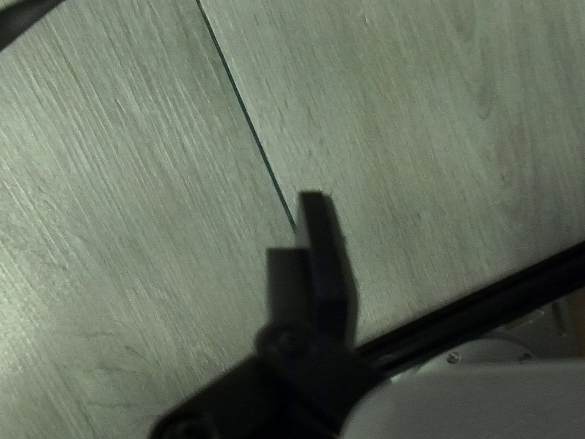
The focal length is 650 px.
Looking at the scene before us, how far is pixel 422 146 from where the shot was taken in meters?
0.420

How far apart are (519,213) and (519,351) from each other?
10.7 centimetres

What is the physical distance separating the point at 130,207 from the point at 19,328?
104mm

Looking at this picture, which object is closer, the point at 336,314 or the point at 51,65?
the point at 336,314

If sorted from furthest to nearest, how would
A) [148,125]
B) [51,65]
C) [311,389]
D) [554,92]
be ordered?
[554,92]
[148,125]
[51,65]
[311,389]

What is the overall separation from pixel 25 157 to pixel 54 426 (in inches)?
7.30

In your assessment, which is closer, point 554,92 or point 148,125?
point 148,125

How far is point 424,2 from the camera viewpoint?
1.268 feet

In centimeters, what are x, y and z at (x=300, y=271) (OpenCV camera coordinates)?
(0.1, 1.0, 13.1)

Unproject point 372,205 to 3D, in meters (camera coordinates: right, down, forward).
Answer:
(0.051, -0.009, 0.426)

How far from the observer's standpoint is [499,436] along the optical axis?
0.249 ft

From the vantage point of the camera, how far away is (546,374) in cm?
8.4

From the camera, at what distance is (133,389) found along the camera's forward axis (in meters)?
0.433

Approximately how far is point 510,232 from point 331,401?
0.389 m

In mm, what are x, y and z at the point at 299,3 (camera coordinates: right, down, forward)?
(4, -121, 369)

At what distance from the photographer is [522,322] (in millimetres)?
487

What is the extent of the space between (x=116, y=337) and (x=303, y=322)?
328 mm

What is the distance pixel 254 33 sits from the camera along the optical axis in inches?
14.53

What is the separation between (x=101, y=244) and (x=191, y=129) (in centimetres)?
8.9

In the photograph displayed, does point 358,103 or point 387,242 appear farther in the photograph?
point 387,242

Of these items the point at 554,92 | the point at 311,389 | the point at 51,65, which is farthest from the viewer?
the point at 554,92

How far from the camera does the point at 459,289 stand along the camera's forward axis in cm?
46.6

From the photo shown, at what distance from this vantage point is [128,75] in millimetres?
361
